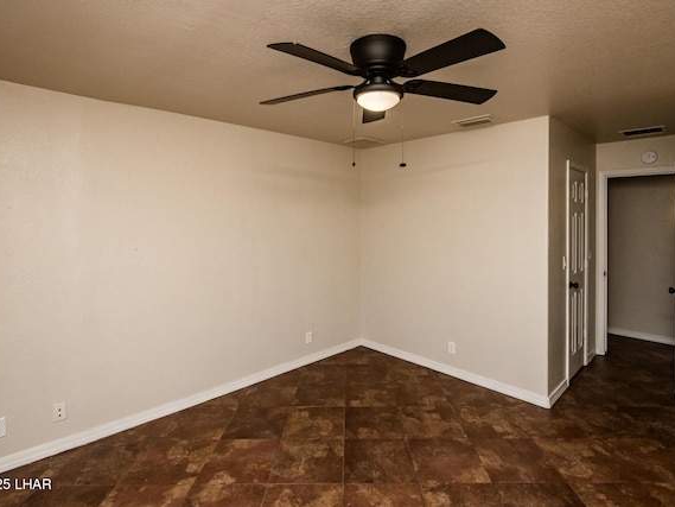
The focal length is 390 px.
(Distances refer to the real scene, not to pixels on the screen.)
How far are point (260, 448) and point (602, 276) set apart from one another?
4.20m

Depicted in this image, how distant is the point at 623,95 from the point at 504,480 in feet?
8.89

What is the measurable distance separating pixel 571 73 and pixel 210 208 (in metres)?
2.86

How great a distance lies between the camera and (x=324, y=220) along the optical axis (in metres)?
4.44

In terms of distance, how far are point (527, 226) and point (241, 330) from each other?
2779mm

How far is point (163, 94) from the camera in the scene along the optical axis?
2.75 m

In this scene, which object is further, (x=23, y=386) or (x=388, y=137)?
(x=388, y=137)

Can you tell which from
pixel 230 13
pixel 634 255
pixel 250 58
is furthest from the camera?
pixel 634 255

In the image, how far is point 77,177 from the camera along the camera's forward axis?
9.13 ft

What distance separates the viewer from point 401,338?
451 centimetres

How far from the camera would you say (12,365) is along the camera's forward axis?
2.57 m

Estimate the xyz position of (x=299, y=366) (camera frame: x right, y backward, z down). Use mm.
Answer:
(-408, -4237, 1220)

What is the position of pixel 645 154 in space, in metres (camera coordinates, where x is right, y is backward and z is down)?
(3.34, -4.15, -1.06)

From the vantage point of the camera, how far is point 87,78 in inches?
96.3

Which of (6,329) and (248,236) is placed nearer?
(6,329)

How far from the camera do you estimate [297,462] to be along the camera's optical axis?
257 centimetres

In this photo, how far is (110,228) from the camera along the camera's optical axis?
293 centimetres

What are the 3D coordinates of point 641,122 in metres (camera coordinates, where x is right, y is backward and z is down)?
(2.73, -3.45, -1.17)

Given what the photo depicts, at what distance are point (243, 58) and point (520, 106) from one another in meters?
2.09

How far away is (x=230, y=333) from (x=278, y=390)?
70 cm

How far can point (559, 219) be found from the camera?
11.4 ft

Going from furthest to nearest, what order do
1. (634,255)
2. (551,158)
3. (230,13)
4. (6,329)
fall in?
(634,255) → (551,158) → (6,329) → (230,13)

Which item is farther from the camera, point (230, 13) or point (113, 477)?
point (113, 477)
